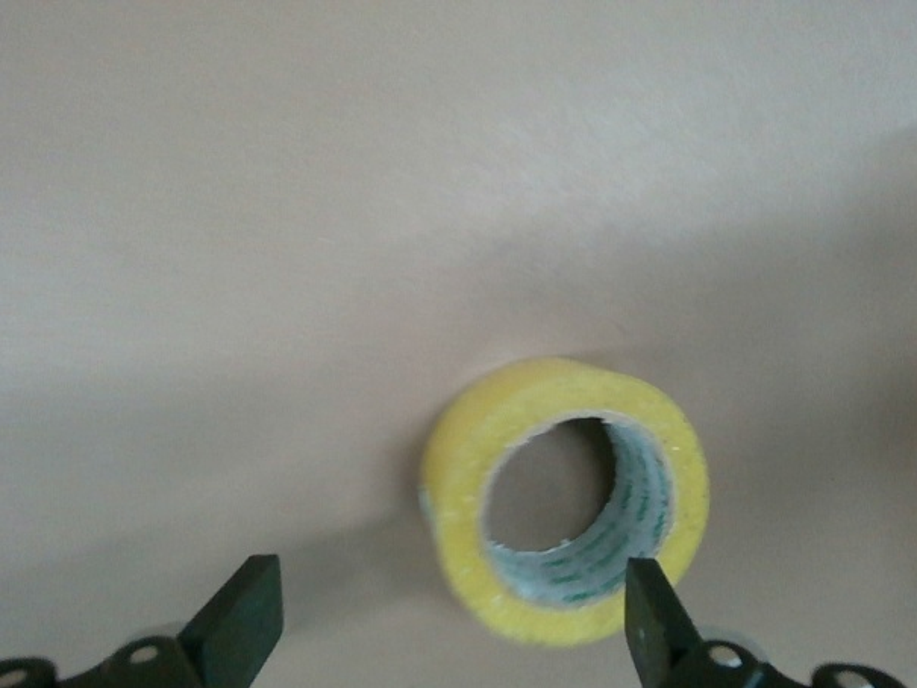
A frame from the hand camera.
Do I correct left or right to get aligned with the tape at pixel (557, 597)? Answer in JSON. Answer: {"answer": "right"}
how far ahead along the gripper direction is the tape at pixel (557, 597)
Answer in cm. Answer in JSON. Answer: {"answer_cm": 6.9}
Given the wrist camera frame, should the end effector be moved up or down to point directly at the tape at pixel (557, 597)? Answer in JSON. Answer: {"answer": "down"}
